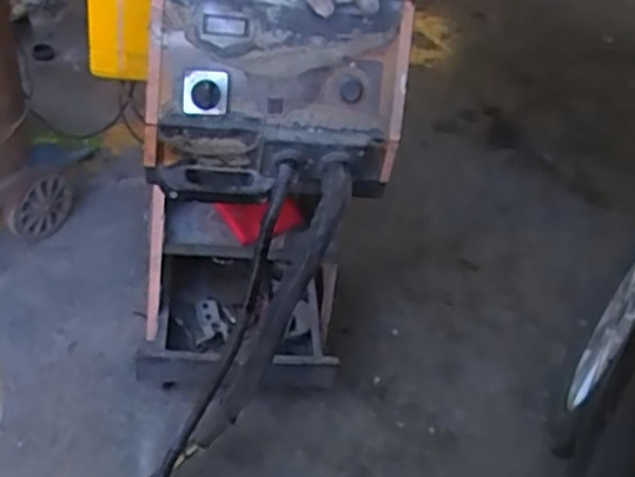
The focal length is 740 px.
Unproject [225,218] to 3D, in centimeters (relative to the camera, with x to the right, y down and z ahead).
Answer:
(-17.6, -3.8, 140.6)

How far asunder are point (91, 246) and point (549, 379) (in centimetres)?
108.3

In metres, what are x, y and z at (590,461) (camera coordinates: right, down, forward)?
(0.514, 0.419, 1.445)

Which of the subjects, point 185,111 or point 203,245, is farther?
point 203,245

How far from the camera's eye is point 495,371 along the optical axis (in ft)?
5.40

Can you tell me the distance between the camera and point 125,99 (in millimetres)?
1591

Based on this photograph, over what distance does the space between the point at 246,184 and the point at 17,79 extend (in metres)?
0.82

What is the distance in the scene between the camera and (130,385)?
150.9 centimetres

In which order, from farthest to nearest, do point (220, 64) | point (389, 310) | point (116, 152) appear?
point (116, 152), point (389, 310), point (220, 64)

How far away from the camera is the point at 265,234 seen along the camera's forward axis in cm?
109.0

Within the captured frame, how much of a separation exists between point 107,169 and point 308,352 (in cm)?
81.4

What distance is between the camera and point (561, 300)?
74.01 inches

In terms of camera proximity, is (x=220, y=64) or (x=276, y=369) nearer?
(x=220, y=64)

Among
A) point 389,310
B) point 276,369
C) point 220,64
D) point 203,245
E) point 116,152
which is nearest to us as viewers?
point 220,64

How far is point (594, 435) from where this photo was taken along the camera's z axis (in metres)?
1.43

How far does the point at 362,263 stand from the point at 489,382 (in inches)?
15.16

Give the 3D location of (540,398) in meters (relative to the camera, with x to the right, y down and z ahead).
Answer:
(0.472, 0.340, 1.619)

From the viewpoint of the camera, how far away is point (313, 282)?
1.50 meters

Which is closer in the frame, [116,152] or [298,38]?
[298,38]

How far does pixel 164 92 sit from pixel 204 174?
0.14 metres

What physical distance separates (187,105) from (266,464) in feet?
2.49

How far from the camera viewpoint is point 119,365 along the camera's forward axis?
1.54 metres

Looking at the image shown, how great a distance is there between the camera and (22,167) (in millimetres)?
1603
